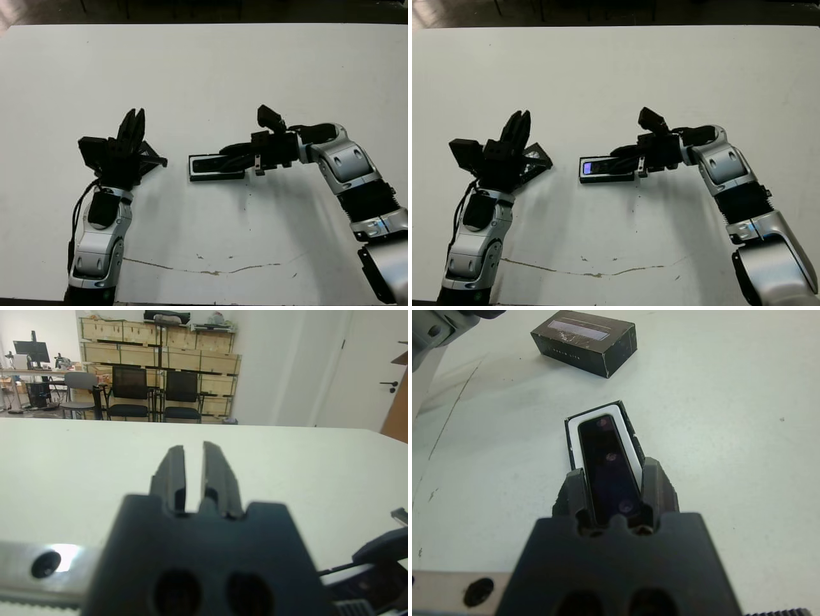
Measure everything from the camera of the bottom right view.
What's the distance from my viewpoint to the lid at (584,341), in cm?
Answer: ~17.9cm
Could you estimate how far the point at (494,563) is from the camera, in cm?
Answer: ~12.3cm
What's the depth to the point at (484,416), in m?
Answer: ~0.191m
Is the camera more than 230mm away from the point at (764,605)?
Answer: no
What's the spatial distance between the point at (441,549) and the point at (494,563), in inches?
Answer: ~1.9in
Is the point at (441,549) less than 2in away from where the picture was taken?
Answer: no
